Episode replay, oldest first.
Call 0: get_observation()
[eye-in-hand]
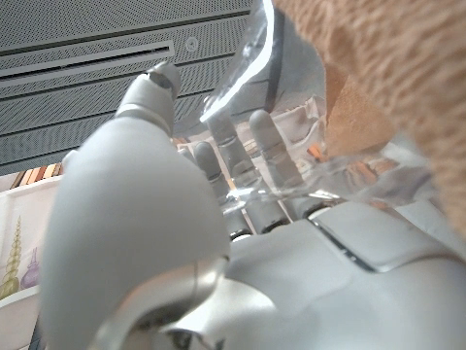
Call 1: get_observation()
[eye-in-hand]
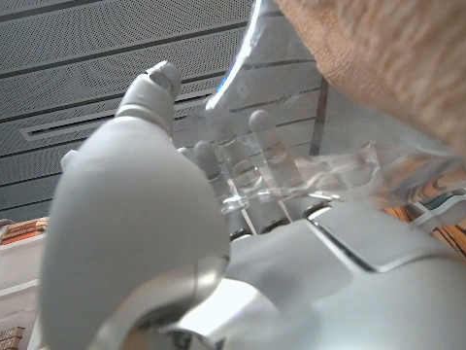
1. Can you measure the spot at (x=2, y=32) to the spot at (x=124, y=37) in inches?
21.2
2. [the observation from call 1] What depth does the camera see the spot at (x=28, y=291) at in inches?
19.8
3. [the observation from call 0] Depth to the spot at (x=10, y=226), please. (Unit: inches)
20.3
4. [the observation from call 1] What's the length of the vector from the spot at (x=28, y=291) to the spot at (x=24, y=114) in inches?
41.8
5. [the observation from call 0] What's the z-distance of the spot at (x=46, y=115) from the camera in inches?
46.2
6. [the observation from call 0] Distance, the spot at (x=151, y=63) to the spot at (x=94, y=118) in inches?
19.2
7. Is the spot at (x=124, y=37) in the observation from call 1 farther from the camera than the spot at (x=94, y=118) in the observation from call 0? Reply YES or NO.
NO
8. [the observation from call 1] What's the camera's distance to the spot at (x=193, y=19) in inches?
41.3
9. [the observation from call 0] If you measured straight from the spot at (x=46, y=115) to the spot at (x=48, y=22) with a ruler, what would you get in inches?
18.8
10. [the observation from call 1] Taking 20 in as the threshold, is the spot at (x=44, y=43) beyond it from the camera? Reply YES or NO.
YES
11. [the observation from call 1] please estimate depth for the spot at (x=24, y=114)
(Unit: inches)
43.3
